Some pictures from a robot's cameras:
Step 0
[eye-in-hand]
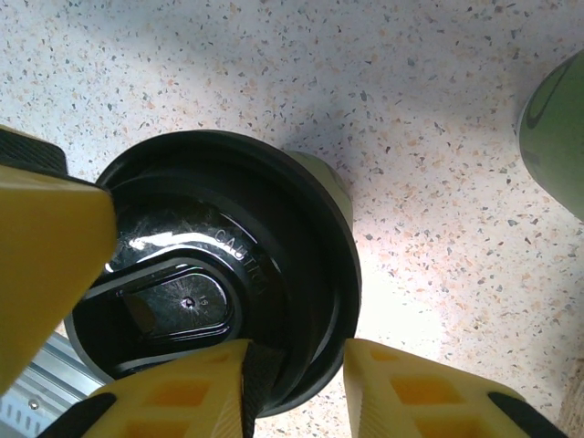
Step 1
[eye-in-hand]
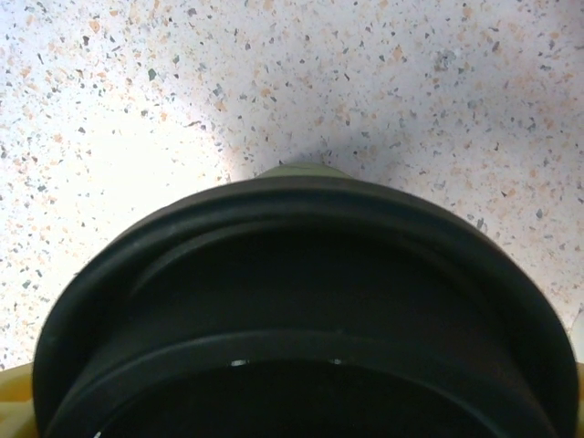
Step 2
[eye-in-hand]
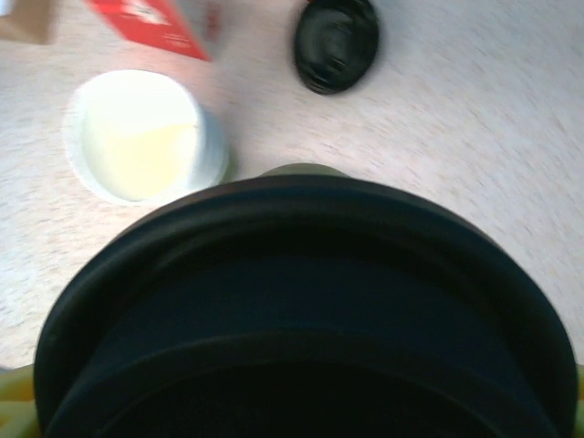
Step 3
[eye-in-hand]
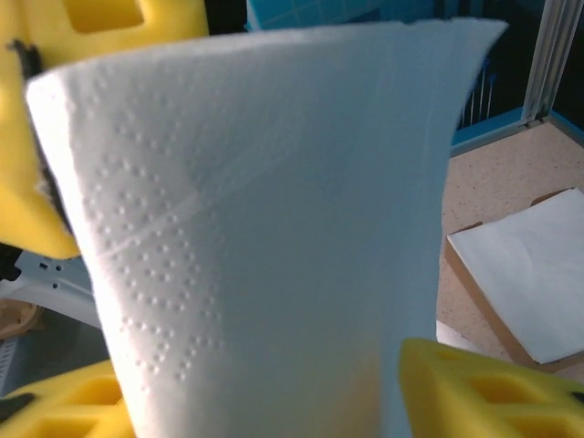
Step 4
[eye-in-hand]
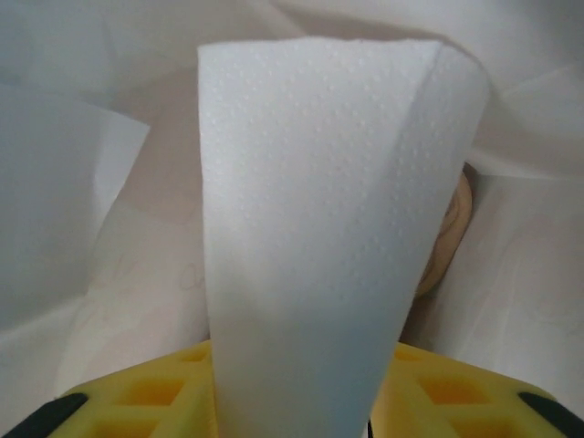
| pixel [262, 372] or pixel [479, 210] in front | pixel [262, 372] |
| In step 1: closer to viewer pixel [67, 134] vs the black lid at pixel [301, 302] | the black lid at pixel [301, 302] |
